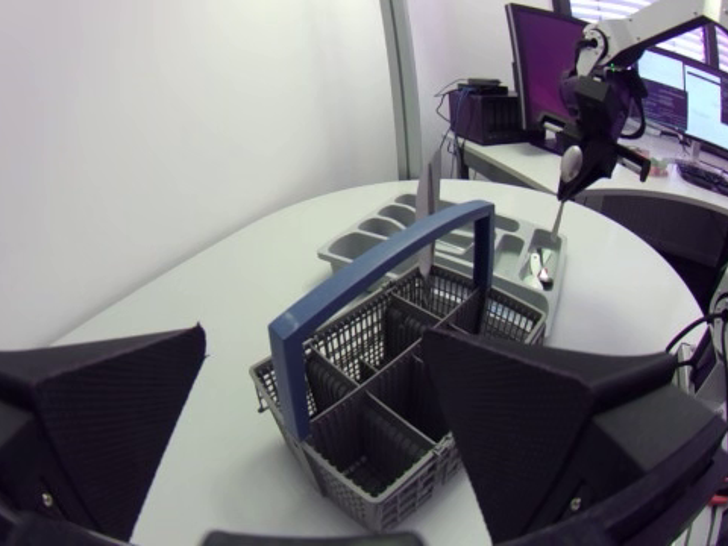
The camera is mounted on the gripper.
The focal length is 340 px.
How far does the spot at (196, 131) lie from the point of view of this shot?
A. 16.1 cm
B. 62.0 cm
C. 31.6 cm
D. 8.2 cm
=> B. 62.0 cm
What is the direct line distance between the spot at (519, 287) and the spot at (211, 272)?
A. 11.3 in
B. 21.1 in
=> B. 21.1 in
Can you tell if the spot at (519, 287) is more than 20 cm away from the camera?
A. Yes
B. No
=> A. Yes
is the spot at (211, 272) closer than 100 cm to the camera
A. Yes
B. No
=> A. Yes
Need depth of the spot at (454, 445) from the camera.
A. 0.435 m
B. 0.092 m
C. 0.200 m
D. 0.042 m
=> C. 0.200 m
